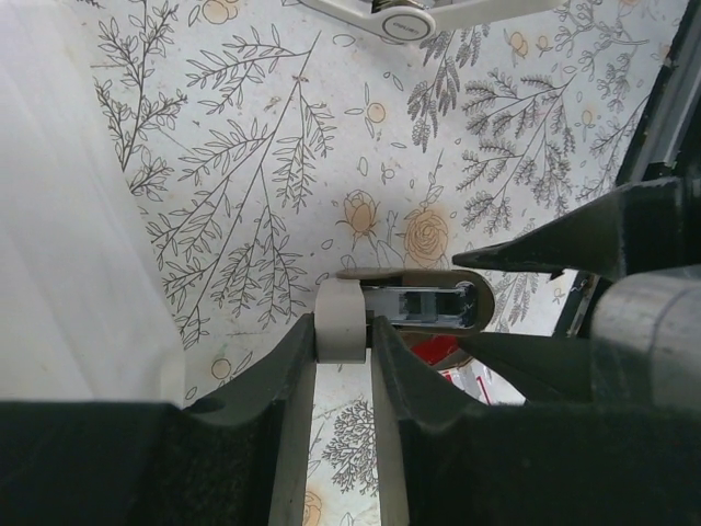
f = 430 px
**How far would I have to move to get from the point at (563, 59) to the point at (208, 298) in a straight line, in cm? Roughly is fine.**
The 3D distance between the point at (563, 59) and the point at (208, 298) comes to 24 cm.

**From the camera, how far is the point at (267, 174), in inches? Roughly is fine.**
From the viewpoint of this photo, the point at (267, 174) is 7 in away.

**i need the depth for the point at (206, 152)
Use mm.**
The z-distance from the camera to the point at (206, 152) is 165 mm.

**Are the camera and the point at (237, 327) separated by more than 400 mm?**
No

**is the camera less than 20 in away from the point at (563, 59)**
Yes

